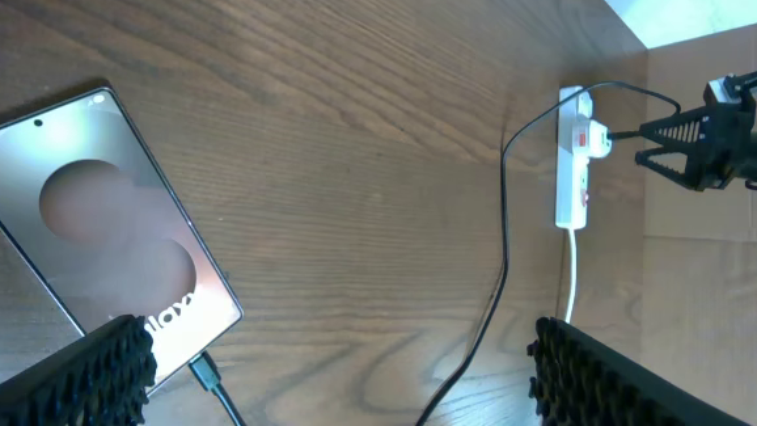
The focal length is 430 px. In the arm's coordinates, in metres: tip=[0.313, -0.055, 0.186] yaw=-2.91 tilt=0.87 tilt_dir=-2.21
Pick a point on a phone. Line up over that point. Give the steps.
Phone: at (59, 171)
Spot straight below the gripper: (123, 263)
Offset right in the image ~ -0.032 m
Offset up in the image ~ 0.050 m
Image right, in the arm's axes = (cos(yaw), sin(yaw)) = (cos(-2.91), sin(-2.91)) = (-0.973, -0.230)
Image up, in the arm's axes = (-sin(yaw), cos(yaw)) = (0.230, -0.973)
Move = offset right * image right + offset up * image up = -0.032 * (-0.973, -0.230) + 0.050 * (0.230, -0.973) = (0.043, -0.041) m
New position = tip + move = (0.313, -0.055) + (0.043, -0.041) = (0.356, -0.096) m
Distance to move = sqrt(0.043**2 + (-0.041)**2) = 0.059 m
Lined up to begin with (within 0.02 m)? 0.059 >= 0.02, so no
